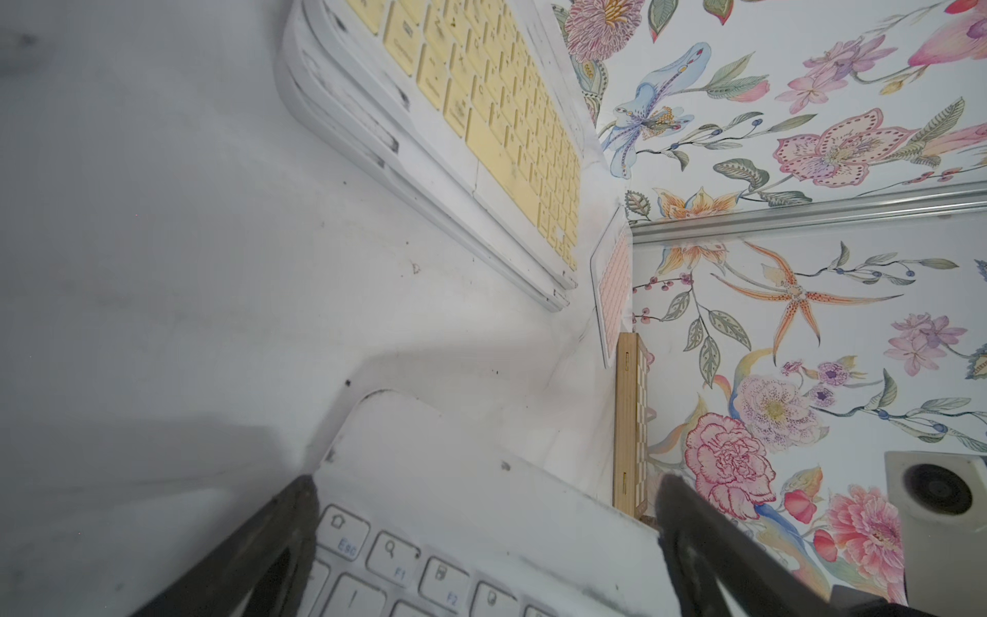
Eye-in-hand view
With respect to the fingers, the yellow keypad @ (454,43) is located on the left.
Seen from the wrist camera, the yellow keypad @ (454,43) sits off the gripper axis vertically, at 11.3 cm up.
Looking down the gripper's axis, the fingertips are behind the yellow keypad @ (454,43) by 11.4 cm.
